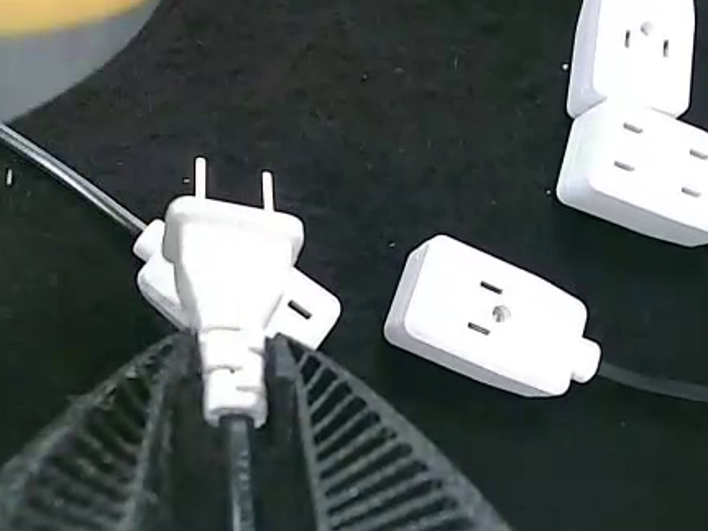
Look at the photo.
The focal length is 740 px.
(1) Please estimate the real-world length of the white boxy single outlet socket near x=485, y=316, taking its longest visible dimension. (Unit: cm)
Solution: 5.8
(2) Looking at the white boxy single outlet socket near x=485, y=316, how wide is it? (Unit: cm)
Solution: 3.2
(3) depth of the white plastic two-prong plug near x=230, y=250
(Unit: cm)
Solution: 12.7
